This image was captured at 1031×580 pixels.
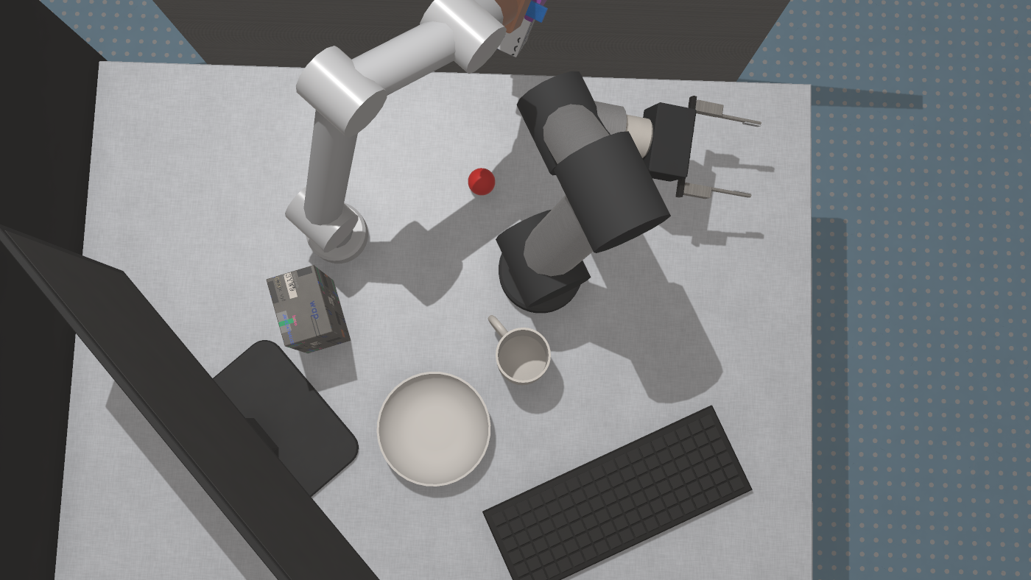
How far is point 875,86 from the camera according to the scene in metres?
2.154

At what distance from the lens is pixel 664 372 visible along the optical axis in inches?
58.03

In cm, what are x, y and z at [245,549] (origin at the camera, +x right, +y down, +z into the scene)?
(-37.9, 36.5, 144.1)

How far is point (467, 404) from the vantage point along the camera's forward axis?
57.28 inches

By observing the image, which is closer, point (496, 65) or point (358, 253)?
point (358, 253)

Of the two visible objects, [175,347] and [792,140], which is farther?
[792,140]

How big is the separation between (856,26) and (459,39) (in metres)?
1.355

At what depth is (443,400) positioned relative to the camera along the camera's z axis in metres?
1.463

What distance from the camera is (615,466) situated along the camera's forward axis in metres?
1.440

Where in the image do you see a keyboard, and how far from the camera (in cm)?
[618,499], 143.8 cm

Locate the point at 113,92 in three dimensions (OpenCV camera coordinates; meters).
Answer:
(-0.596, -0.293, 1.522)

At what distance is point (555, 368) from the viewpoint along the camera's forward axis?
1.474m

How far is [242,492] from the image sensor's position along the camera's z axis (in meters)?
1.085

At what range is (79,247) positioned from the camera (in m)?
1.480

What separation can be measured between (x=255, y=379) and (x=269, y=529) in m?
0.428

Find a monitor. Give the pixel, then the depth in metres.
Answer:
(210,416), 1.204 metres

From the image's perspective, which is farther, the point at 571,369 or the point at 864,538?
the point at 864,538

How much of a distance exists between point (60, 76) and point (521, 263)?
2.240ft

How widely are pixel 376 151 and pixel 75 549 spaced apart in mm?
707
